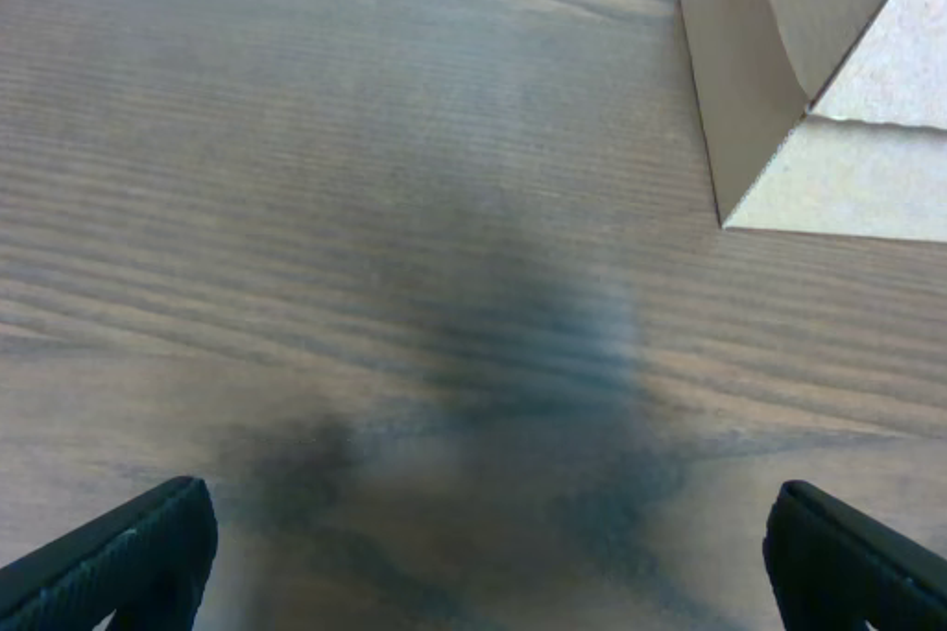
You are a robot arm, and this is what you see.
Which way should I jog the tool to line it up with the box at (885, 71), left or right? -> Right.
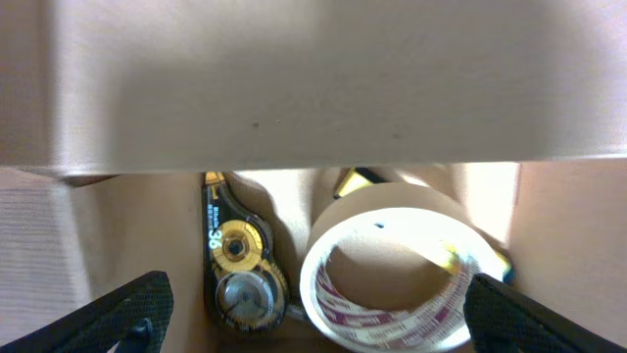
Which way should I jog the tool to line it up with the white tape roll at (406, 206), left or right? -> Right.
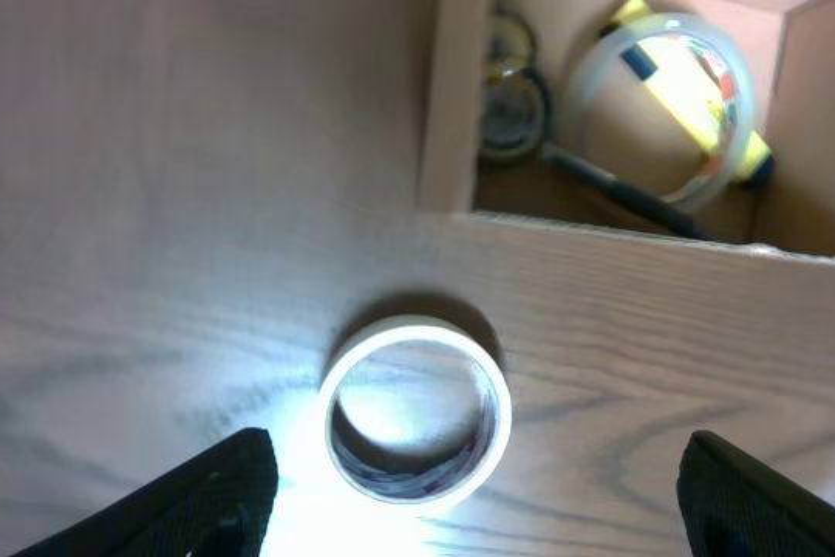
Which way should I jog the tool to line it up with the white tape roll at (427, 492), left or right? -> Left.
